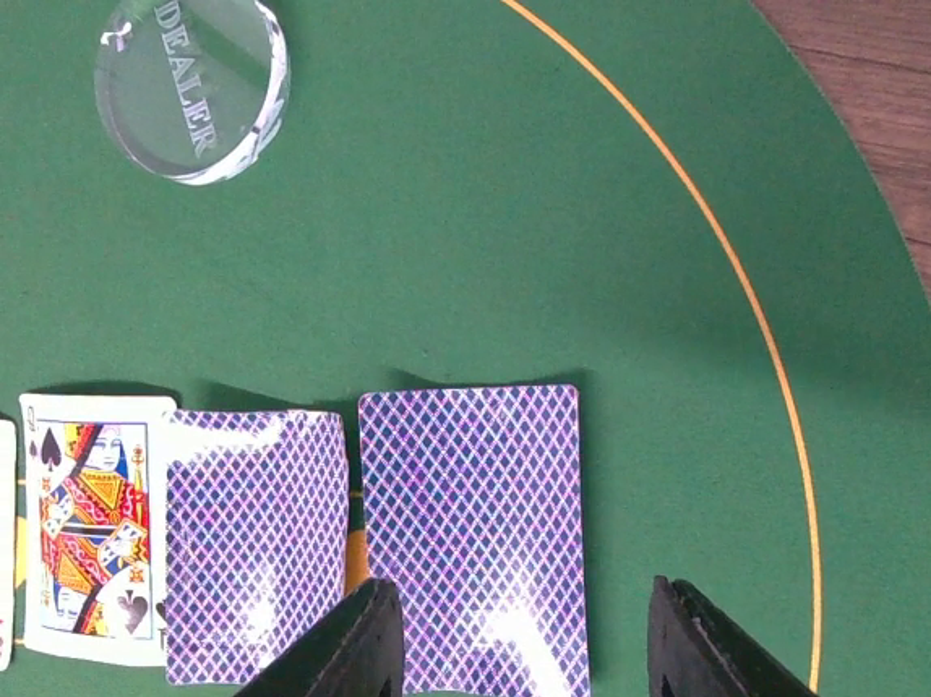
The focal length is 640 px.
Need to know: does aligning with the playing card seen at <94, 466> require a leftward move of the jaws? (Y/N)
Y
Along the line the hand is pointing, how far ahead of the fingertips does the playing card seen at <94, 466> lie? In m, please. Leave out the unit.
0.094
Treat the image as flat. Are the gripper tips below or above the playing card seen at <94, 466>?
below
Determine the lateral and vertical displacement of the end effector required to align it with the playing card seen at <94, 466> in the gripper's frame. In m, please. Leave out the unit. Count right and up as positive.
-0.134, -0.033
